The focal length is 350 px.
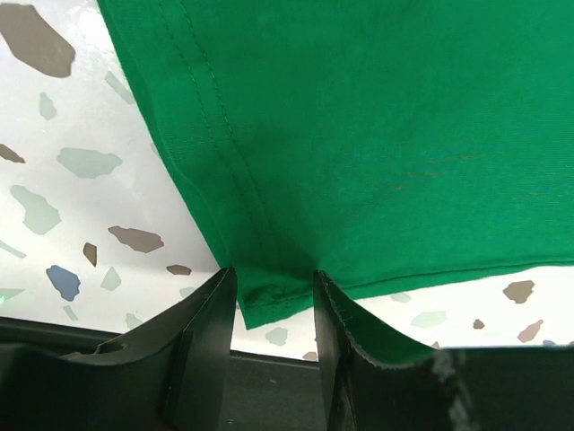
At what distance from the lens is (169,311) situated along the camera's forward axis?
97 mm

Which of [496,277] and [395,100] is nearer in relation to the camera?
[395,100]

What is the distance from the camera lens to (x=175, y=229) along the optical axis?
14.0 cm

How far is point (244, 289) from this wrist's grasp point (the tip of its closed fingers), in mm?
17

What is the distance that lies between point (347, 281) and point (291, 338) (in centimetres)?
4.9

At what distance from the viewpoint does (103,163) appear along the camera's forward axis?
12.2 cm

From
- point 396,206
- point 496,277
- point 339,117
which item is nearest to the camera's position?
point 339,117

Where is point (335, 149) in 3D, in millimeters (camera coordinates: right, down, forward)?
(15, -24, 124)

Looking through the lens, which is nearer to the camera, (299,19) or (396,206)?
(299,19)

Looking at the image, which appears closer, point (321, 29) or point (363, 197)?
point (321, 29)

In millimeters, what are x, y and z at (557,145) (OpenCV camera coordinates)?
(99, -27, 129)

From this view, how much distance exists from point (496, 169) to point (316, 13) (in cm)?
8.9

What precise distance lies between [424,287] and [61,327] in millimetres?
178

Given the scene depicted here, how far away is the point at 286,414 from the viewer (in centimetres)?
23.0

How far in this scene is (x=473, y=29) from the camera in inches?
4.10

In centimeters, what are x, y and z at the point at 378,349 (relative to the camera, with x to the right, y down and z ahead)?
(1.7, 2.6, 7.0)

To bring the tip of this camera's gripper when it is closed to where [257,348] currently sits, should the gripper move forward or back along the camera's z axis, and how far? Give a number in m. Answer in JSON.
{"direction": "forward", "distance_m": 0.041}

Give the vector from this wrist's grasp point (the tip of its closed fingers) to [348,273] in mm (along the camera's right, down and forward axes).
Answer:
(34, 1, 11)

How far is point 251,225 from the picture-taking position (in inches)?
5.50

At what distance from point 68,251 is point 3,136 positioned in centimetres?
5.0

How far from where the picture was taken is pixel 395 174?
132mm

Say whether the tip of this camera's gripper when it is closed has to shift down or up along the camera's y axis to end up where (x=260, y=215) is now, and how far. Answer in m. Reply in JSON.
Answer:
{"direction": "up", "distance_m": 0.025}

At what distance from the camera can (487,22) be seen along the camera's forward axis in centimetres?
10.3

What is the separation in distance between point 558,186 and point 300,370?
0.514 feet

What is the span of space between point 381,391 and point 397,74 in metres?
0.10

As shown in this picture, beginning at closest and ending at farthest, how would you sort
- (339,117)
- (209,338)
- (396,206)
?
(209,338), (339,117), (396,206)

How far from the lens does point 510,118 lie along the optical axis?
0.400ft
